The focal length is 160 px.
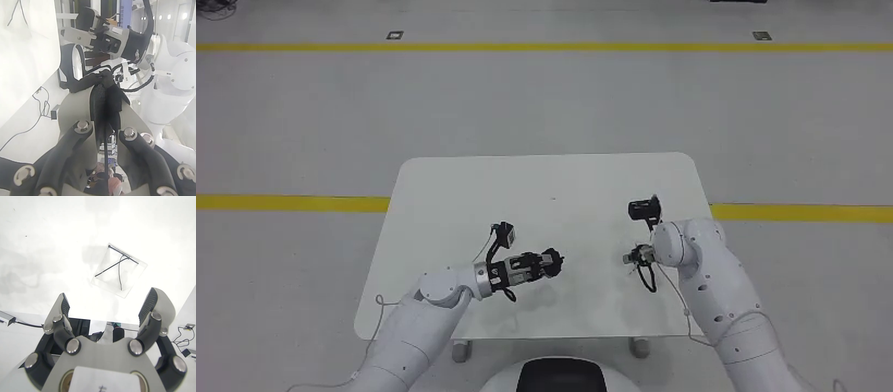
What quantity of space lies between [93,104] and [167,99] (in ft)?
0.902

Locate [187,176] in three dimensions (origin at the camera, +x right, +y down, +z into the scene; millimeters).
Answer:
(40, 34, 70)

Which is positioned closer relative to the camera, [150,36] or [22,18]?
[150,36]

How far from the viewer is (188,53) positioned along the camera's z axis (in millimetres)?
278

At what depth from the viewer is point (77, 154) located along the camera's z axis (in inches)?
3.49

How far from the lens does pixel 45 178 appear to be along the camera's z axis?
0.233 feet

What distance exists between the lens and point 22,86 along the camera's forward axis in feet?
1.188

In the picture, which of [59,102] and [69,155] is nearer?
[69,155]

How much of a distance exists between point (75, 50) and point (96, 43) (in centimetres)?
212.4

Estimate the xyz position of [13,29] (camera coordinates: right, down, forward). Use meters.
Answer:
(-0.161, -0.133, 0.320)

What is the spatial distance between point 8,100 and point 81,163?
0.906 feet

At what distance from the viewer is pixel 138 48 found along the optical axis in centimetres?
28.9

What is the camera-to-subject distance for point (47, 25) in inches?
18.84

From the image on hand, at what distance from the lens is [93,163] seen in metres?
0.103

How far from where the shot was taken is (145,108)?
14.92 inches

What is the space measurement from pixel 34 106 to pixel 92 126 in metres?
1.795

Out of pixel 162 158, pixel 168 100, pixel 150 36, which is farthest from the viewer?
pixel 168 100

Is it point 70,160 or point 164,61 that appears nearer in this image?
point 70,160

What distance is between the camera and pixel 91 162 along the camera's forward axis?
0.100m

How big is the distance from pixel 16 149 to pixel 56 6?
5.983 feet

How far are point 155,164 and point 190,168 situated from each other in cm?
1.6

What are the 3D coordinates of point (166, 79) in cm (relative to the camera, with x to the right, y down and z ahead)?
(14.0, -3.8, 31.2)

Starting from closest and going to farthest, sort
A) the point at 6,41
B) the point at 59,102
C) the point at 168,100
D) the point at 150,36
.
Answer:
the point at 150,36 → the point at 6,41 → the point at 168,100 → the point at 59,102
